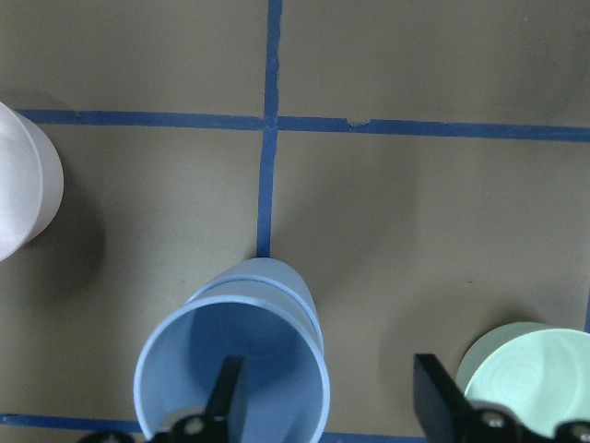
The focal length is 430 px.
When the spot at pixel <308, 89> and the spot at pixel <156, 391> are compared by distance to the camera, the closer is the spot at pixel <156, 391>.
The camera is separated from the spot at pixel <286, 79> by 30.2 cm.
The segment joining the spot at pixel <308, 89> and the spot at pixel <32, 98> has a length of 19.9 cm.
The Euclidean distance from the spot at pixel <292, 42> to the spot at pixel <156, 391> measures 23.5 cm.
